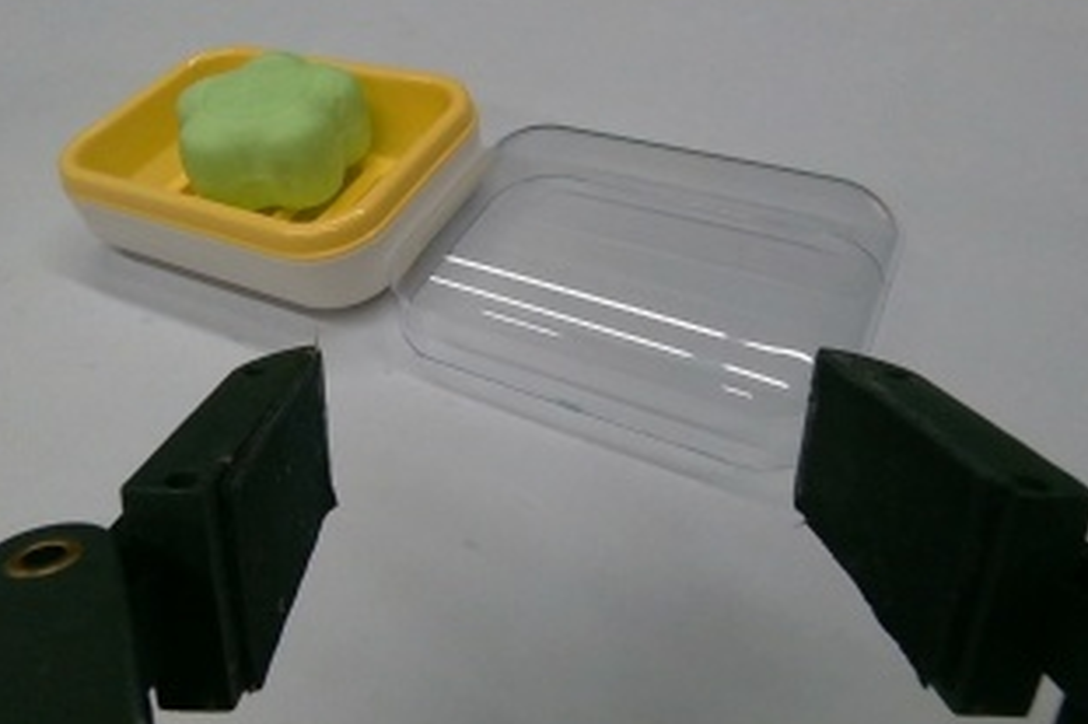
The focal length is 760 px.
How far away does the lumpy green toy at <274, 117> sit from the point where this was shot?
~23.9 cm
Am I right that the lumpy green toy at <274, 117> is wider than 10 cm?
Nope
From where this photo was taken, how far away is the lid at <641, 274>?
~23.6 cm
